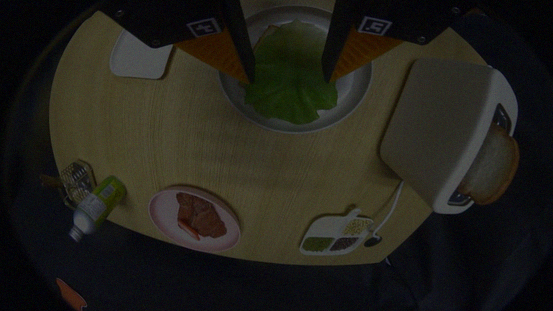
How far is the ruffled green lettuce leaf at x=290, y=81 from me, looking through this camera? 22.9 centimeters
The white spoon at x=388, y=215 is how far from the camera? 36.0 centimeters
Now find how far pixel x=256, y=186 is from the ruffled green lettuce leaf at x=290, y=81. 21.2 centimeters
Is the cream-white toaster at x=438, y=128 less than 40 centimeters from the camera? Yes
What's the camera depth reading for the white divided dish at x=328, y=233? 39.5 centimeters
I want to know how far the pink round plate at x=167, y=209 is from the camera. 36.7 centimeters
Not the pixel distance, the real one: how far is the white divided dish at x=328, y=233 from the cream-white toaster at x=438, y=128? 33.5 centimeters
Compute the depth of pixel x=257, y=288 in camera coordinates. 45.7 centimeters
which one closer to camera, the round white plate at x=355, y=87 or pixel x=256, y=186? The round white plate at x=355, y=87
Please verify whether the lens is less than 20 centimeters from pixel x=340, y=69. Yes
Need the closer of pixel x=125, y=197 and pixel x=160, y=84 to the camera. Pixel x=160, y=84
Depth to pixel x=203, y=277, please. 41.7 centimeters
